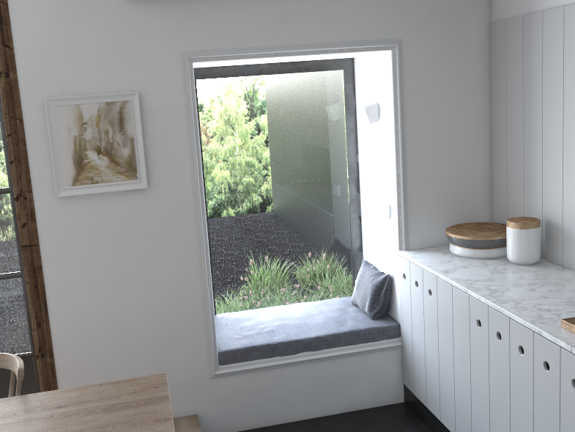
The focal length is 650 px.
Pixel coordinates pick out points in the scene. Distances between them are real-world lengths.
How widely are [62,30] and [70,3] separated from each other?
0.43 ft

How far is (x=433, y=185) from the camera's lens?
3.56m

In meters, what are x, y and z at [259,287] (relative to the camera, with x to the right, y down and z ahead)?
(-0.17, 0.44, 4.05)

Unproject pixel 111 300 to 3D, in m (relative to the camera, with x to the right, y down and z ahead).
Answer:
(-0.88, 0.42, 3.25)

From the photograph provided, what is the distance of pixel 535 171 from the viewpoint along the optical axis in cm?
324

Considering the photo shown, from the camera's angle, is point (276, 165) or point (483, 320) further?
point (276, 165)

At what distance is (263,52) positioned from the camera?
3207 millimetres

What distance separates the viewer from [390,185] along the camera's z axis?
3.60 metres

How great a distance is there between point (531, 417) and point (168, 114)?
207cm

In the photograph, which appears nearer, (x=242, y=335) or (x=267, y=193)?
(x=242, y=335)

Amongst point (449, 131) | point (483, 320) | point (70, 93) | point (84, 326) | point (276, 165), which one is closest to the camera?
point (483, 320)

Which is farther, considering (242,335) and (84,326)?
(242,335)

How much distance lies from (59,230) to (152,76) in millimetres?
875

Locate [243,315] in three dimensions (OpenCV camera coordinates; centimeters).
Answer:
(-27, 60, 393)

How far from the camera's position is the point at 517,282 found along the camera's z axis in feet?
9.56

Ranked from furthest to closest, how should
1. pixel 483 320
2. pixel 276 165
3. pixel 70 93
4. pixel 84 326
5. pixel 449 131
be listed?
pixel 276 165 → pixel 449 131 → pixel 84 326 → pixel 70 93 → pixel 483 320

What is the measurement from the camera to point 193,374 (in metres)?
3.42

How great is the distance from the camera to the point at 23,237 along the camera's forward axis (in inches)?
122

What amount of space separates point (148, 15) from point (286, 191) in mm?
1405

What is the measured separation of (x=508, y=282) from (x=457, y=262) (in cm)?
40

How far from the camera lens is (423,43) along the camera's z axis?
3411mm

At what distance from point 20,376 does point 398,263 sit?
82.4 inches

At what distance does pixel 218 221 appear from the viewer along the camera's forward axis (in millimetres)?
3919
